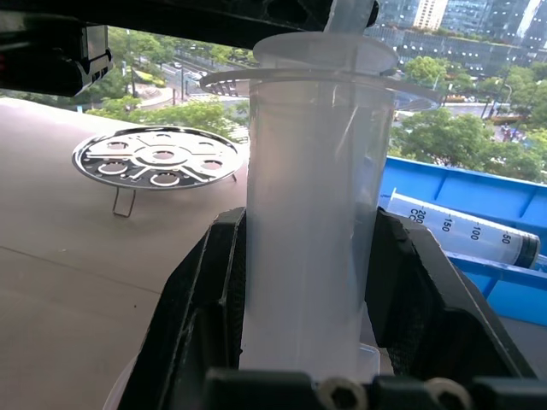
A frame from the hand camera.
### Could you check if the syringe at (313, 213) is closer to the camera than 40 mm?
No

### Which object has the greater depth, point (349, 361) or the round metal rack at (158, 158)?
The round metal rack at (158, 158)

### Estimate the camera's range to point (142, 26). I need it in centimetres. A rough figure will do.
~8 cm

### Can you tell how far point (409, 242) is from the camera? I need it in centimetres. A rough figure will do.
~7 cm

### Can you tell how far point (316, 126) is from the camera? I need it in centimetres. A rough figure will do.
~7 cm

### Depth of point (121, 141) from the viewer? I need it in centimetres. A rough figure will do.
~45 cm

